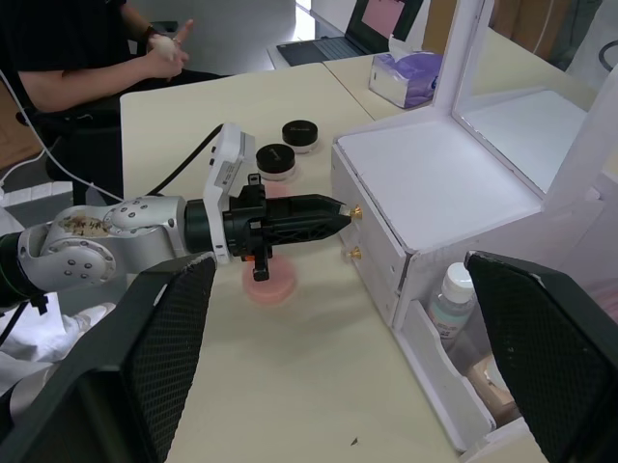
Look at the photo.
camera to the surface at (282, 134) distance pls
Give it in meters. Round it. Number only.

0.54

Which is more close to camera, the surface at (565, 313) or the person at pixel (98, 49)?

surface at (565, 313)

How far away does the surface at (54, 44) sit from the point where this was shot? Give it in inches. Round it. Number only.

33

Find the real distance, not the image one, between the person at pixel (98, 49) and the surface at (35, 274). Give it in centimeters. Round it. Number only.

82

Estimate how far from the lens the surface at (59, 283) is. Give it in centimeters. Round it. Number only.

29

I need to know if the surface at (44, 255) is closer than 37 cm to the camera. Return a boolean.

True

